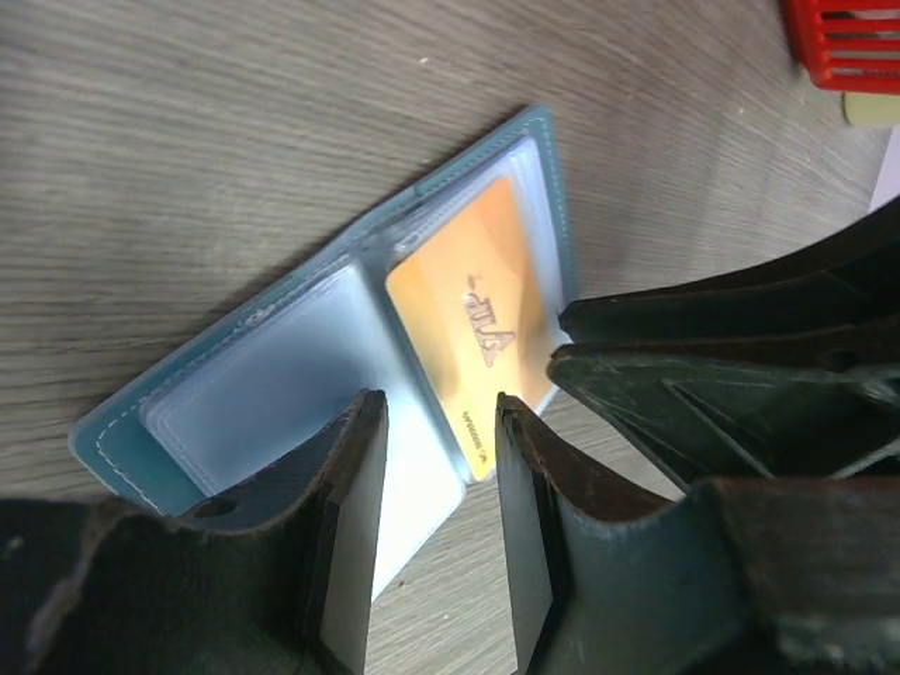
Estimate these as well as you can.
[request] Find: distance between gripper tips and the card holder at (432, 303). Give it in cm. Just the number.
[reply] 2.9
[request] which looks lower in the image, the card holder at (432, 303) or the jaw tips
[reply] the jaw tips
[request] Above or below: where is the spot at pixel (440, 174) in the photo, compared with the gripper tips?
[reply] above
